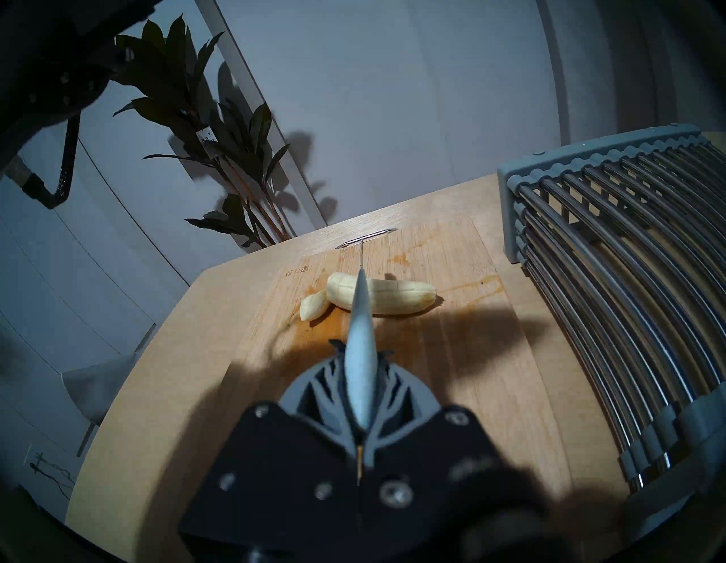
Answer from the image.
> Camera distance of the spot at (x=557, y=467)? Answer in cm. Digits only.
11.2
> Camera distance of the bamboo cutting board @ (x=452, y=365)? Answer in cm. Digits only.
17.7
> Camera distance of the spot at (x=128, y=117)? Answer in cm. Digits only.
130.6
